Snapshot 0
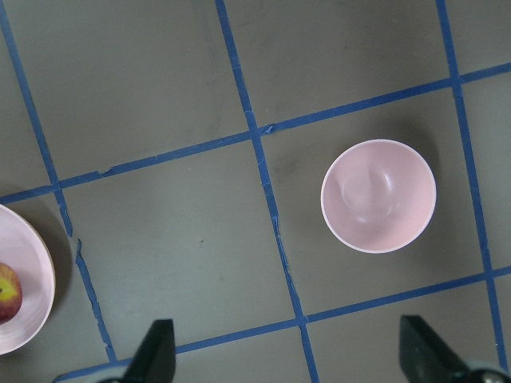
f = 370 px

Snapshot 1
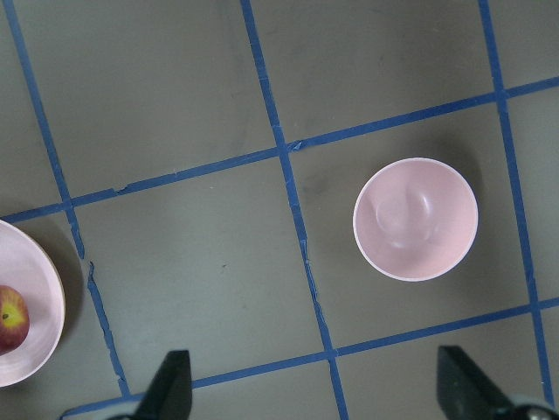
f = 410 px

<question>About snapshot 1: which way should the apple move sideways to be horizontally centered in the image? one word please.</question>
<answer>Right</answer>
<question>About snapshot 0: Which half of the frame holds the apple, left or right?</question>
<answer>Left</answer>
